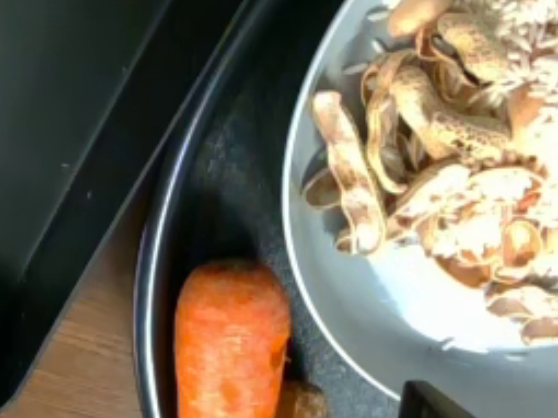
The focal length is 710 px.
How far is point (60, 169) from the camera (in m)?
0.210
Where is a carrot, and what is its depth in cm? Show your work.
Pixel: (235, 311)
Edges: (178, 412), (274, 412)
Size in the image = 274 - 178 = 96 px
Real size ≈ 2.7 cm
Distance = focal length × real size / size in the image = 710 × 2.7 / 96 = 20.0 cm
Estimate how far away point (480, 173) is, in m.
0.193
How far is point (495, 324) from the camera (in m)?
0.228
